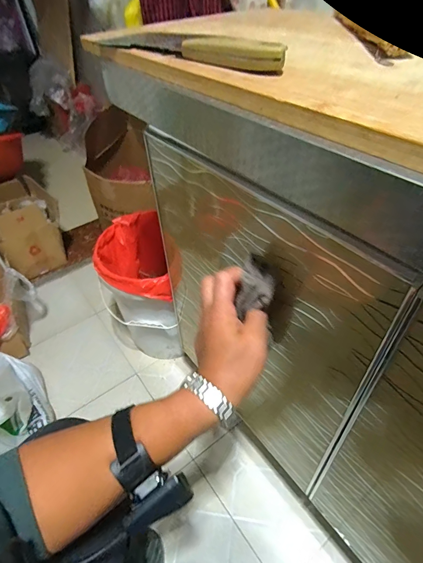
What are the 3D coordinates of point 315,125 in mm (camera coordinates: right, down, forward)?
(75, -112, 242)

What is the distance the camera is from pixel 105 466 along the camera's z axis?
1.063 ft

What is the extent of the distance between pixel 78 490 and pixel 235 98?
1.258ft

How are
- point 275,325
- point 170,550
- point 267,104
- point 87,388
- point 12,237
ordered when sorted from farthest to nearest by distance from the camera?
point 12,237 > point 87,388 > point 170,550 > point 275,325 > point 267,104

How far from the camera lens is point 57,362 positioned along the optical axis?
1.032 meters

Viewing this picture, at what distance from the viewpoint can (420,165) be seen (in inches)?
7.88

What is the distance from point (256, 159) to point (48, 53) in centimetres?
183.7

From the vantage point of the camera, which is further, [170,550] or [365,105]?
[170,550]

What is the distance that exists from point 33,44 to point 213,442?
2.497 meters

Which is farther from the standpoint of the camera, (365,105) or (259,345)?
(259,345)

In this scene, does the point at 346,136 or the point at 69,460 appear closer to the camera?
the point at 346,136

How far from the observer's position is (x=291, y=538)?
686 mm

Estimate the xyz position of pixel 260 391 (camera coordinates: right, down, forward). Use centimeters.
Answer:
(13.0, 29.2, 89.7)

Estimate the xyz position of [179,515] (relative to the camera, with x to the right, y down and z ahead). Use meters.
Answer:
(-0.069, 0.510, 0.734)

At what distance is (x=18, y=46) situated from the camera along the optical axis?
2057mm

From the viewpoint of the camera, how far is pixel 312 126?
245 mm

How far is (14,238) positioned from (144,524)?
1.063m

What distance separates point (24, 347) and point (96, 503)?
84.1 cm

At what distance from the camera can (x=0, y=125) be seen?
122.2cm

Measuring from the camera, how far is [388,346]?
0.319m

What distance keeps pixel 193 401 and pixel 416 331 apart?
220 mm

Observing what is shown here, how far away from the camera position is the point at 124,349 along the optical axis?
3.397 feet

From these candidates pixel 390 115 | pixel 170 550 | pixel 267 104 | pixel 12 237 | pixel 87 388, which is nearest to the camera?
pixel 390 115
